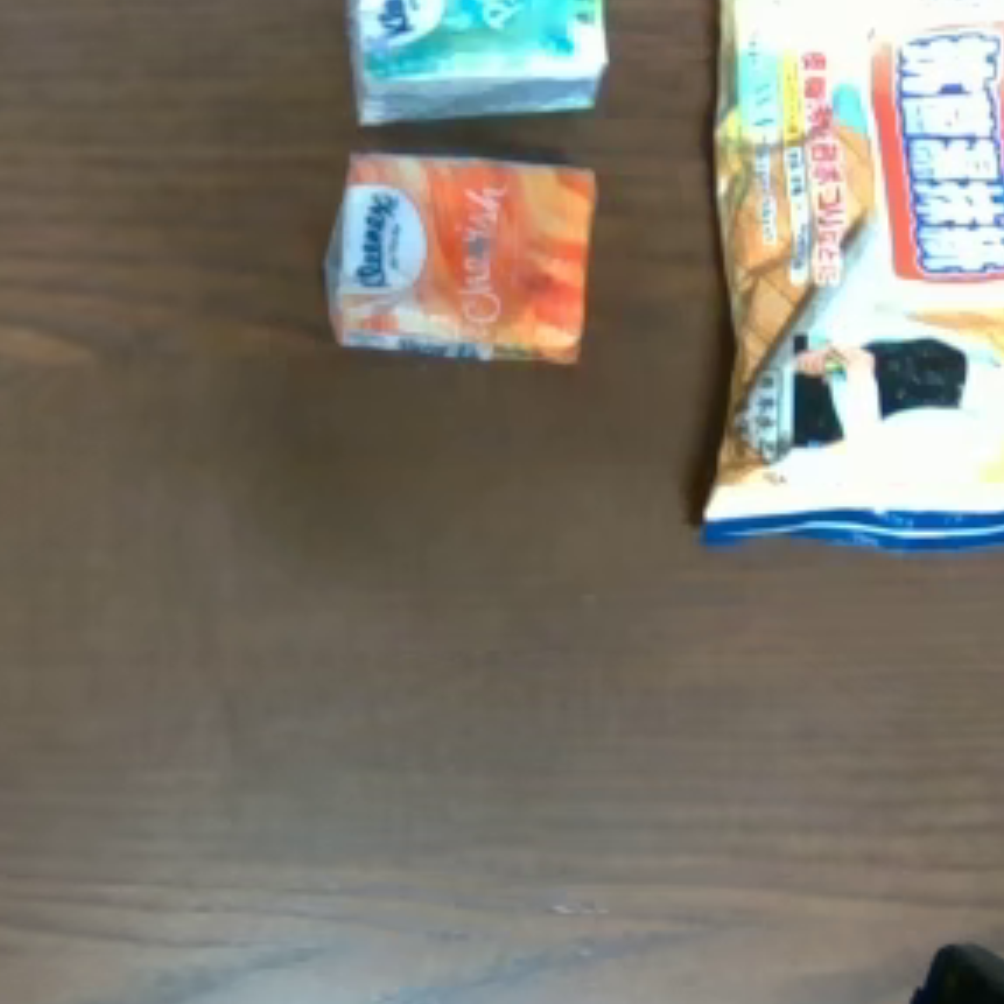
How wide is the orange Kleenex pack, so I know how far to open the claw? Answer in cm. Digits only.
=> 7.3
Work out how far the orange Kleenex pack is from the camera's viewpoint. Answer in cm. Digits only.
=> 32.5
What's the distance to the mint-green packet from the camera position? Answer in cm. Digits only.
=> 32.9
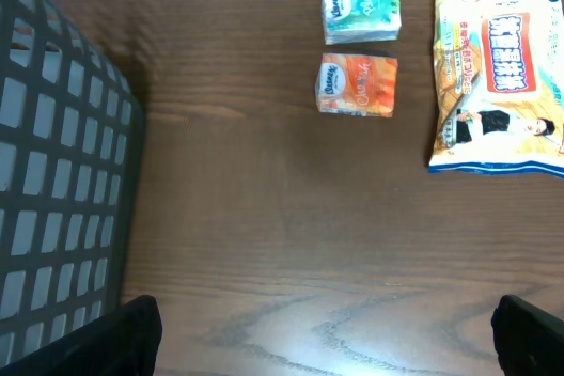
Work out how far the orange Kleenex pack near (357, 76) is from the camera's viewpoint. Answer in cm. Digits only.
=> 32.6
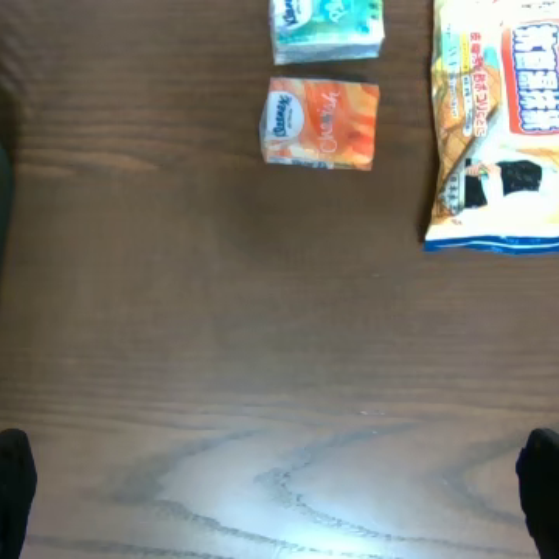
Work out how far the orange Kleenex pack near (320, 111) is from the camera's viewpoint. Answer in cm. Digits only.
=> 32.6
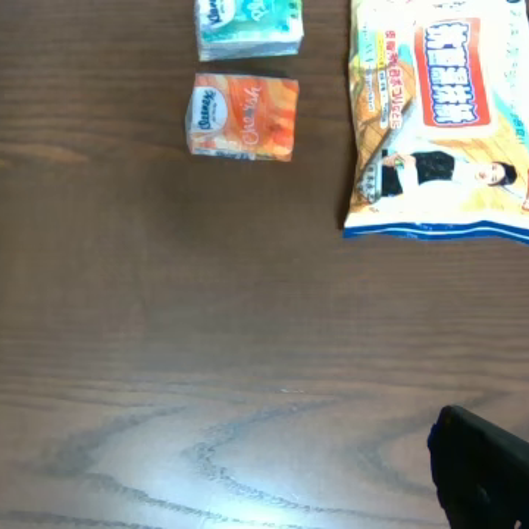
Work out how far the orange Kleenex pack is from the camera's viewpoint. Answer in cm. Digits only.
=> 32.5
